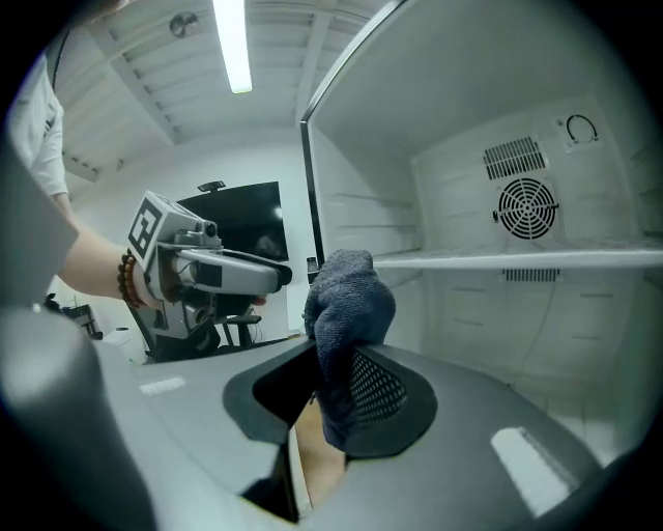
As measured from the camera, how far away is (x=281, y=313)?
1565 millimetres

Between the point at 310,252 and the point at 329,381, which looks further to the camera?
the point at 310,252

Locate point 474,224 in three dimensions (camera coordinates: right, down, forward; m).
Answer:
(0.214, -0.058, 0.189)

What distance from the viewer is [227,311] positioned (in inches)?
6.81

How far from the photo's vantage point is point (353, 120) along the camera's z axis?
15.9cm

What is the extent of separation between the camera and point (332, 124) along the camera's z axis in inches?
6.35

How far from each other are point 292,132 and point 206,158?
1134 millimetres

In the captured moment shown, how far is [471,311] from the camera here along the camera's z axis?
0.208 metres

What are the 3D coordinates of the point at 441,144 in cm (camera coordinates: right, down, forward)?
(18.3, -20.2, 20.0)

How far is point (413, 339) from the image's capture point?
0.842 feet

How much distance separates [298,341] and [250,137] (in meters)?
2.395

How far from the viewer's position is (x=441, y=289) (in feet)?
0.832

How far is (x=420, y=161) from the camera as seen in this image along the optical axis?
0.245 m

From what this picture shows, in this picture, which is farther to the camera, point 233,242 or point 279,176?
point 279,176

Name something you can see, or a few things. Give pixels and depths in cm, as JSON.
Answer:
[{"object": "cloth", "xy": [347, 306], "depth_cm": 9.1}]

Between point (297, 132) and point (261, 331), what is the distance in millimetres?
2456

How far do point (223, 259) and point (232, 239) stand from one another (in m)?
1.332

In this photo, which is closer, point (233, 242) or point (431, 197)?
point (431, 197)
